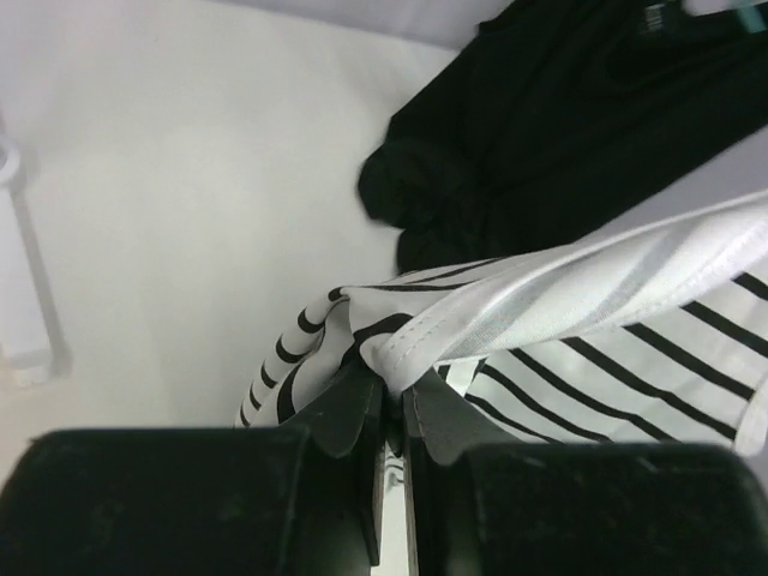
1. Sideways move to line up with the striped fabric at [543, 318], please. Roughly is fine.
Right 4cm.
